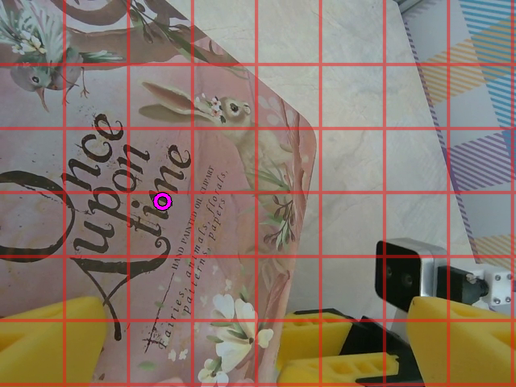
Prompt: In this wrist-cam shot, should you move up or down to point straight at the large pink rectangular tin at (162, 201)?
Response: Up.

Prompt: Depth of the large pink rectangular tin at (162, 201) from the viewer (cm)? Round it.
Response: Approx. 12 cm.

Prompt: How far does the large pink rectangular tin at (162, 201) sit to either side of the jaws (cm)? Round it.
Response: Left 3 cm.

